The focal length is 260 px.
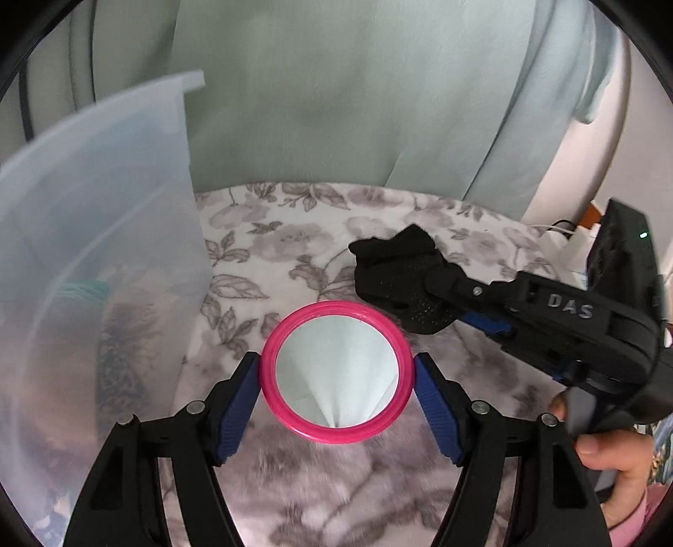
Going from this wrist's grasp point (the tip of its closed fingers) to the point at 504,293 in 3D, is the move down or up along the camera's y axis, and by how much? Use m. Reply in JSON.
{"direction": "up", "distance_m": 0.031}

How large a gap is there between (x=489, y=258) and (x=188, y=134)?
0.421 meters

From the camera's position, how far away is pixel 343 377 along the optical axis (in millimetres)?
114

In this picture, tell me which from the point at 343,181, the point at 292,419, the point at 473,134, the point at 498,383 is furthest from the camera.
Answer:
the point at 343,181

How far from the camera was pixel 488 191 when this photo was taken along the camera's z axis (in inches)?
12.89

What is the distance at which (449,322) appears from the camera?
0.156 m

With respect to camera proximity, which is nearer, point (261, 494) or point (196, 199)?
point (261, 494)

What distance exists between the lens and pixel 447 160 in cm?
29.5

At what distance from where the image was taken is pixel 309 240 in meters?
0.237

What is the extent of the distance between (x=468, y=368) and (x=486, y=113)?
29.2 centimetres

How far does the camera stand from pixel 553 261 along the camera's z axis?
0.251m

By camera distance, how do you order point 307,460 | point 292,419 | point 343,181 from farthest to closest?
point 343,181 > point 307,460 > point 292,419

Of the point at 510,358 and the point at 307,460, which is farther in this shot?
the point at 510,358

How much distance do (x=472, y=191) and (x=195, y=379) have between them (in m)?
0.407

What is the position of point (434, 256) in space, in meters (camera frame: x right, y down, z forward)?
(0.069, -0.019, 0.167)

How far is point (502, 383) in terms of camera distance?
14.8 cm

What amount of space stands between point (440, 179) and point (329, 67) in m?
0.211

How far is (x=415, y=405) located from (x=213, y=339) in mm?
140

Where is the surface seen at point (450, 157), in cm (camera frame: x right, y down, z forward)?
(15.6, -17.0, 28.9)

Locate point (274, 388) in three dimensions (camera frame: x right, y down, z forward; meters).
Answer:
(-0.026, 0.045, 0.105)

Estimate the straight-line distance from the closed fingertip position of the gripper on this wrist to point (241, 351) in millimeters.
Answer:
68

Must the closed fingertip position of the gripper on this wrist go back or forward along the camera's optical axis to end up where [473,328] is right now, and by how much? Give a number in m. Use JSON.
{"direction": "forward", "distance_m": 0.049}

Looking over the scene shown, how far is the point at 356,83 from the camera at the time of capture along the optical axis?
23.7 cm

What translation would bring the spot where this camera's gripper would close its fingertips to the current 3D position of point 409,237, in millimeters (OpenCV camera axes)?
(54, -69, 45)

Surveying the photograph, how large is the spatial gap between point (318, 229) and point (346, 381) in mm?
170

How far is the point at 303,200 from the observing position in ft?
0.935

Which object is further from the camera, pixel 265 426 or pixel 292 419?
pixel 265 426
